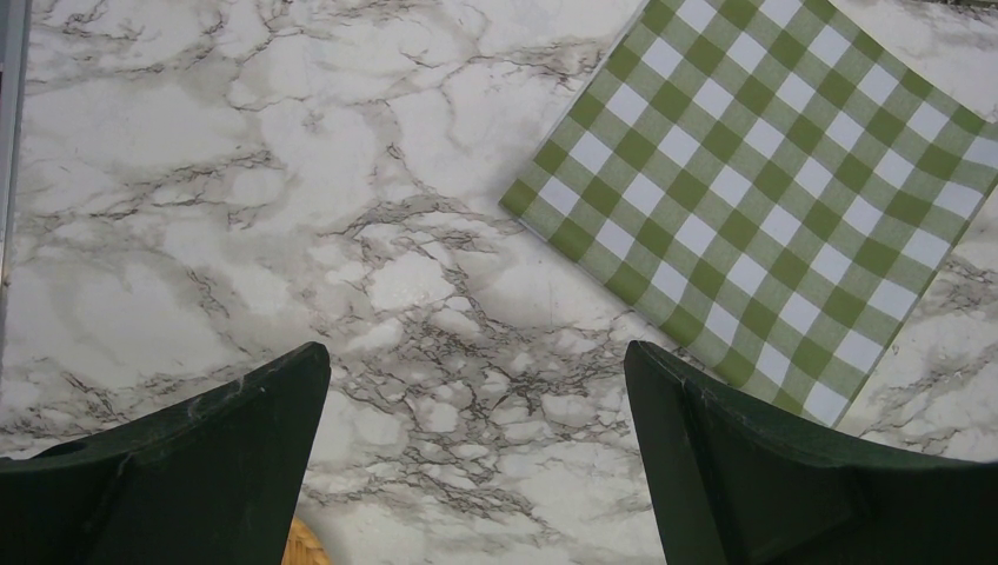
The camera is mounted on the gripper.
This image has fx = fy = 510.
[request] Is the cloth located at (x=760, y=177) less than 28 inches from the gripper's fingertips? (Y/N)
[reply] Y
